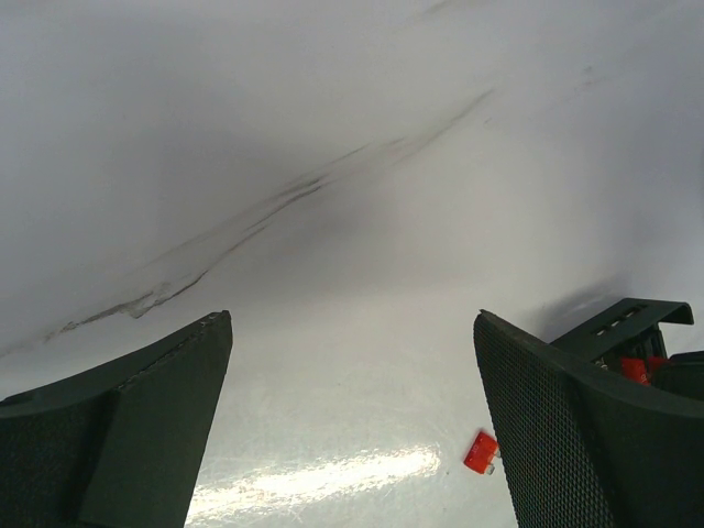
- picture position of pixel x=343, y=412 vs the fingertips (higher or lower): lower
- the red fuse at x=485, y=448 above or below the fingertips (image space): below
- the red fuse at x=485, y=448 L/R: right
